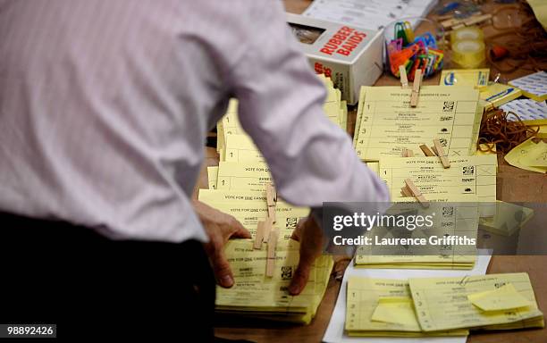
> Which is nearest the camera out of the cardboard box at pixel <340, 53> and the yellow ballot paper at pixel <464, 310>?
The yellow ballot paper.
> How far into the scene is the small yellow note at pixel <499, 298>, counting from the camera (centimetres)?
Around 138.1 centimetres.
